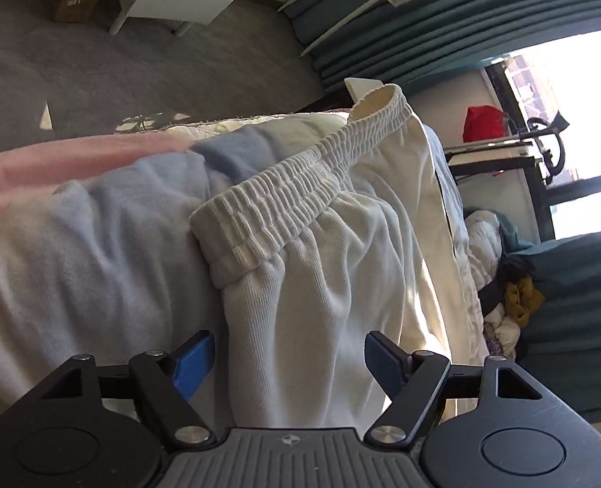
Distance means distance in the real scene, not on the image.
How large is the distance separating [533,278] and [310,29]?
5.999ft

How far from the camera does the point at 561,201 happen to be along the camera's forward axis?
143.4 cm

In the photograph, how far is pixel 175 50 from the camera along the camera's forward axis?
1.047m

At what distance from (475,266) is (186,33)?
4.872 feet

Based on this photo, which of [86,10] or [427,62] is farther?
[427,62]

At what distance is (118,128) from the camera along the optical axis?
840 mm

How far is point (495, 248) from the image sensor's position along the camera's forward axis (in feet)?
4.276

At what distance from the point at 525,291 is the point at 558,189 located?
2.218 ft

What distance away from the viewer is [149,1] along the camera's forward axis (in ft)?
2.442

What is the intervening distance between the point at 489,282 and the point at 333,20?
1559 mm

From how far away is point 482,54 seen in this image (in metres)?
1.251

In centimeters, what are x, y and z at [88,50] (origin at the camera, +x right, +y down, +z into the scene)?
(-66.6, -62.7, 76.9)

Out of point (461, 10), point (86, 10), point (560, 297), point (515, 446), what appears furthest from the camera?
point (560, 297)

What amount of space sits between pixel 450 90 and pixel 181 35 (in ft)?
4.319

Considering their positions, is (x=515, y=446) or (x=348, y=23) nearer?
(x=515, y=446)

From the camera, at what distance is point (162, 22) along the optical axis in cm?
101.3

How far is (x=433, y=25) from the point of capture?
4.399 ft

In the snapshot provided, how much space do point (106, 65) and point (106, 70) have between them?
0.070ft

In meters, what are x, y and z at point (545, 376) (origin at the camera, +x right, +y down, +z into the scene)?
(1.556, 0.814, 1.562)

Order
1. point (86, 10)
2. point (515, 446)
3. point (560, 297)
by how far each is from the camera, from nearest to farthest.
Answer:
point (515, 446), point (86, 10), point (560, 297)

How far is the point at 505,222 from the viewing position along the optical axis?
1.413 meters

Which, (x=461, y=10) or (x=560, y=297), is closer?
(x=461, y=10)

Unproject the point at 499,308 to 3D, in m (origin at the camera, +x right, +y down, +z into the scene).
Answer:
(0.863, 0.271, 1.244)
